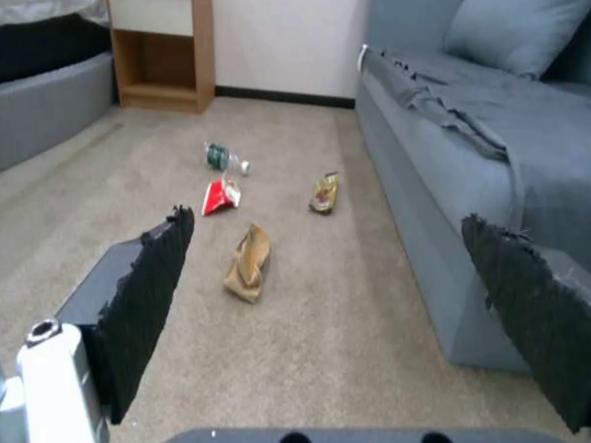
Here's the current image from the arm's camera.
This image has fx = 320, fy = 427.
The distance from the camera to pixel column 289, row 266 is 0.766 m.
The distance between the lens and pixel column 287, row 366 is 0.561 m.
The camera sees pixel column 308, row 79 at a depth of 1.814 m.
